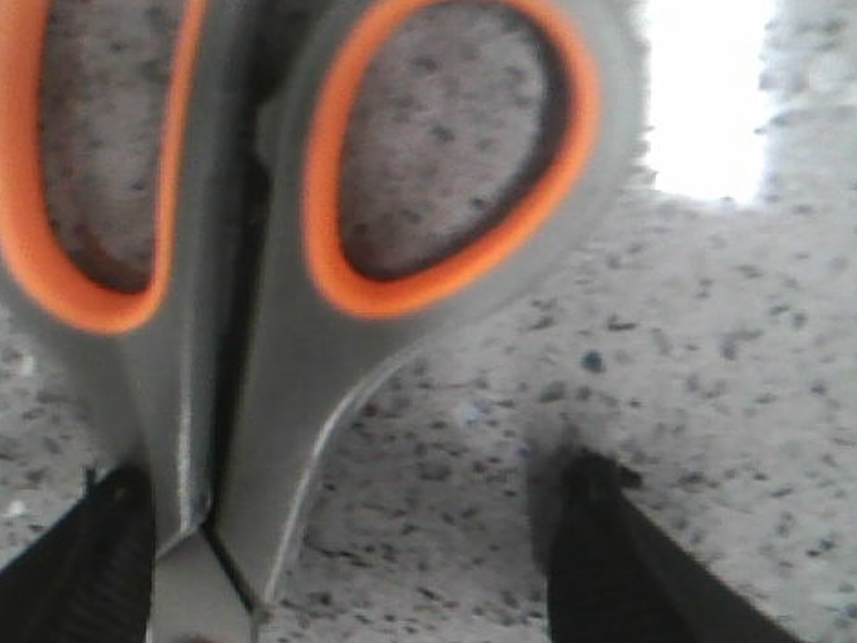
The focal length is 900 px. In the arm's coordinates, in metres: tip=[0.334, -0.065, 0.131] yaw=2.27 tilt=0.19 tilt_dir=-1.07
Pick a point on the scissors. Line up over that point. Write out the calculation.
Scissors: pixel (231, 435)
Going straight down, the gripper lands at: (370, 481)
Error right in the image: about -0.019 m
Error up in the image: about 0.008 m
Image right, in the arm's axes = (cos(yaw), sin(yaw)) = (cos(2.27), sin(2.27)) = (-0.644, 0.765)
Image up, in the arm's axes = (-sin(yaw), cos(yaw)) = (-0.765, -0.644)
Move = error right * image right + error up * image up = -0.019 * (-0.644, 0.765) + 0.008 * (-0.765, -0.644) = (0.006, -0.020) m
New position = tip + move = (0.334, -0.065) + (0.006, -0.020) = (0.340, -0.085) m
Distance to move = sqrt(0.006^2 + (-0.020)^2) = 0.021 m
Lined up to begin with (within 0.02 m)? 0.021 >= 0.02, so no
